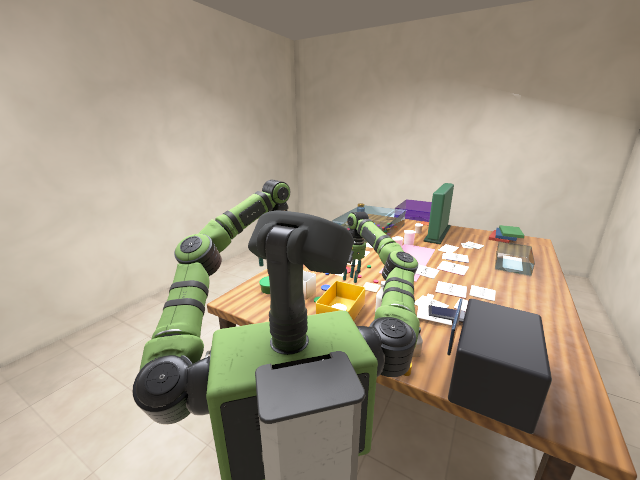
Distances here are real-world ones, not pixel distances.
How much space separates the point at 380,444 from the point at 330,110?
3.791m

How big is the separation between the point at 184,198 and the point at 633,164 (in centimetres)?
415.8

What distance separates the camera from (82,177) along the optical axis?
7.435 ft

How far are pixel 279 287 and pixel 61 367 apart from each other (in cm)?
244.1

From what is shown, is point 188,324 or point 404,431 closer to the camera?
point 188,324

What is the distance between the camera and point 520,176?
3252 millimetres

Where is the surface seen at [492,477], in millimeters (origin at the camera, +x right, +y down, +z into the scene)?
(797, 1097, 1399)

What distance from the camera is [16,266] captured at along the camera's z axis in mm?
2031

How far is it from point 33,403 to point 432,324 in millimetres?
2301

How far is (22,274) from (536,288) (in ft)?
10.426

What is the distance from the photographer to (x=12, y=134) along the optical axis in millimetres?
1906

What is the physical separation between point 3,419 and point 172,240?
1.681 metres

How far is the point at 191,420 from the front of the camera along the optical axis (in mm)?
1677

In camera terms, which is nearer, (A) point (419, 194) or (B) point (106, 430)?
(B) point (106, 430)

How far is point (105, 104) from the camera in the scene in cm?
231.3

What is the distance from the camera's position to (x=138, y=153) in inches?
101.74

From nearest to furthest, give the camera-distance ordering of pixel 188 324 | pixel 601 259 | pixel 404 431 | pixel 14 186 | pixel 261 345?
pixel 261 345 < pixel 188 324 < pixel 404 431 < pixel 14 186 < pixel 601 259

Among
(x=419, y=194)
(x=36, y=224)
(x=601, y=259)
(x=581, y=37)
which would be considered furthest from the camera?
(x=419, y=194)

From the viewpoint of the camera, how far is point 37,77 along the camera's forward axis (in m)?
1.959

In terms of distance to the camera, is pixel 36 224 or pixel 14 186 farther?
pixel 36 224

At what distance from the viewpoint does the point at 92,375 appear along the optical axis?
1983mm

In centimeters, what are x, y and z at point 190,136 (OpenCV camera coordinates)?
(-127.4, -101.8, 298.1)

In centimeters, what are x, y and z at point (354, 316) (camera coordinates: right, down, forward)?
(14.7, 32.6, 129.2)
